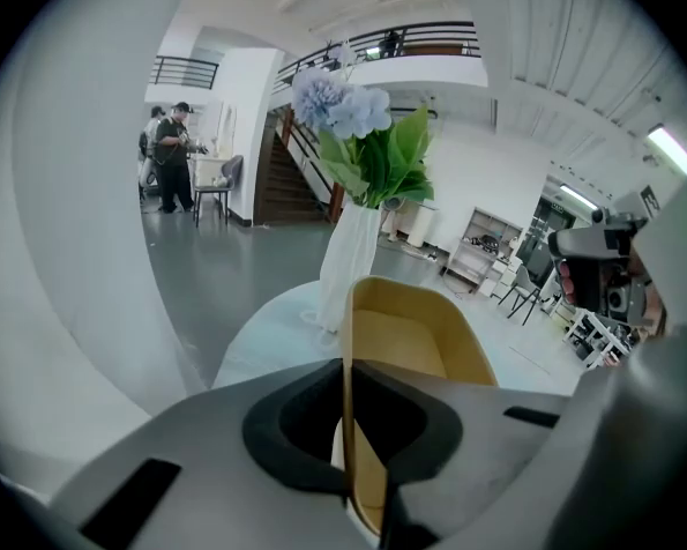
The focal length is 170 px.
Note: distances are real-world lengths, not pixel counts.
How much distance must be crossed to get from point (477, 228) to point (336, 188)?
2.377m

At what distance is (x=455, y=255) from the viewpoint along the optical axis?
2.650 metres

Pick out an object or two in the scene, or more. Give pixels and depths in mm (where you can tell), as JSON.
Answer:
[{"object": "container", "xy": [415, 333]}, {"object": "vase", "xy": [351, 257], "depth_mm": 230}]

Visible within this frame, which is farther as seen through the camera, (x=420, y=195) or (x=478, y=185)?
(x=478, y=185)

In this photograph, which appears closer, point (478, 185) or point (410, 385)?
point (410, 385)

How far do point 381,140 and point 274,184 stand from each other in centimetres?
283.7

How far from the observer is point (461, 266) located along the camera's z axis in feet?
8.662

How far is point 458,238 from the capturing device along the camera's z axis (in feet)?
8.524

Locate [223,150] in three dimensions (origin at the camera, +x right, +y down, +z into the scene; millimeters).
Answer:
(-1685, -1739, 1869)

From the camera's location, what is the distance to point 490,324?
1.713m

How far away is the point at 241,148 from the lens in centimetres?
157.2

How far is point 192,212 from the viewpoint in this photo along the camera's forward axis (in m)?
1.961

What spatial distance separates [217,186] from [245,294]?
1.507 metres

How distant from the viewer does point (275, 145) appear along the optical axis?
2857 mm

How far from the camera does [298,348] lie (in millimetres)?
260

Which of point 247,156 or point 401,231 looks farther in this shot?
point 401,231

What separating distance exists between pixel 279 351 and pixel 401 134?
316mm

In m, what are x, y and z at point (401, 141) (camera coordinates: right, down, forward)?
(0.056, -0.132, 0.143)
